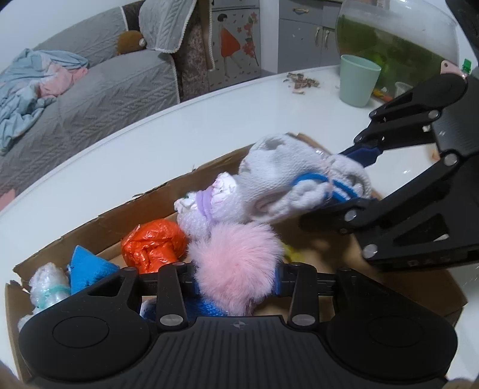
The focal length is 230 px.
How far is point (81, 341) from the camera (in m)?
0.040
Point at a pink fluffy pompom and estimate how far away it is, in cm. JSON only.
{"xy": [236, 263], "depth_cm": 11.1}
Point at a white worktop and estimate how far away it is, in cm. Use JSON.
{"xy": [210, 120], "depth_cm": 30.9}
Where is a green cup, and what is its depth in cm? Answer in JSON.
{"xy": [357, 81], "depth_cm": 29.6}
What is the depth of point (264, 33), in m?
1.166
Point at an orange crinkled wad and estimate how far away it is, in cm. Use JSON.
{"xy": [153, 245], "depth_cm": 14.9}
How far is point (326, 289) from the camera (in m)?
0.091
